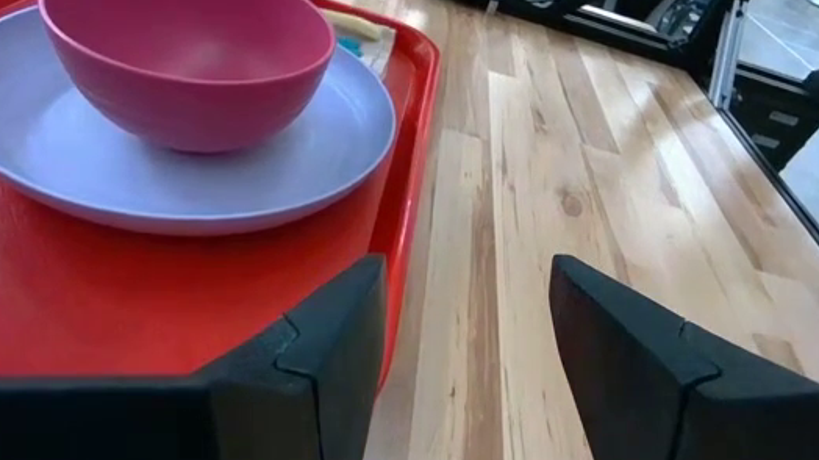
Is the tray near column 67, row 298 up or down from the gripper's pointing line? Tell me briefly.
It's down.
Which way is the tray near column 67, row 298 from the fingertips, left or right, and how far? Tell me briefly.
My estimate is 173 millimetres left.
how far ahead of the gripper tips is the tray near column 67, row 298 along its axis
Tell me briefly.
I'd say 98 millimetres.
